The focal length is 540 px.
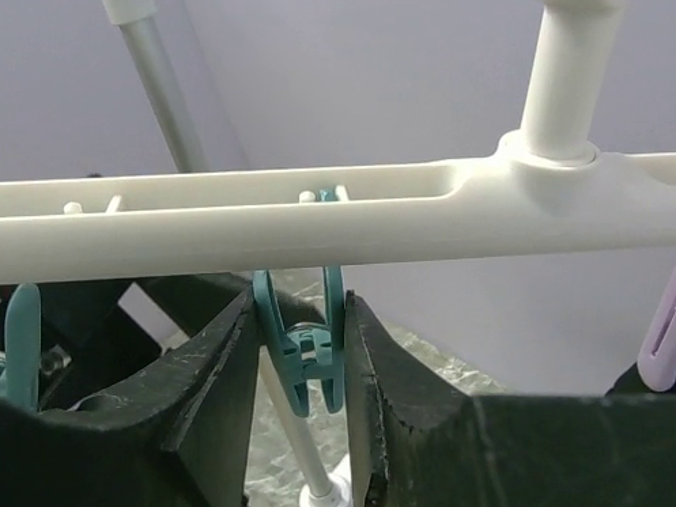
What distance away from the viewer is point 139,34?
296mm

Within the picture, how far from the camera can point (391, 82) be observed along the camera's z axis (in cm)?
54.6

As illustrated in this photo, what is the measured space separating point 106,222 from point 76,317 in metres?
0.123

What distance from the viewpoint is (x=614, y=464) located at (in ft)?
0.106

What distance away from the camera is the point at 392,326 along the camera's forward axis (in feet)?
2.610

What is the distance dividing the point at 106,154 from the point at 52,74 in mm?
129

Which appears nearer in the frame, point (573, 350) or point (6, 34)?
point (573, 350)

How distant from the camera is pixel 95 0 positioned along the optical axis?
0.701 meters

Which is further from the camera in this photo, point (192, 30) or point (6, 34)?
point (192, 30)

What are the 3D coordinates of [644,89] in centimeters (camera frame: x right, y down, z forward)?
(20.8, -11.2, 36.4)

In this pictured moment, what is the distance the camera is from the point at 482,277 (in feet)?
1.966

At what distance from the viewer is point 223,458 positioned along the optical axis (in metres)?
0.093

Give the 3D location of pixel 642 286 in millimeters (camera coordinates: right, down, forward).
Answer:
(251, 27, 447)

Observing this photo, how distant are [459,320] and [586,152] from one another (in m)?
0.574

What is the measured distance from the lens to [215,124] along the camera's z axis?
86.7cm

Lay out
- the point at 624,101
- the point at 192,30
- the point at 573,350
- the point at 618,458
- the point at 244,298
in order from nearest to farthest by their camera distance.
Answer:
the point at 618,458 < the point at 244,298 < the point at 624,101 < the point at 573,350 < the point at 192,30

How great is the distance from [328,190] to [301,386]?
0.060 meters

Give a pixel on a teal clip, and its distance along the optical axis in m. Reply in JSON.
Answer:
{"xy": [308, 352], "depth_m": 0.151}
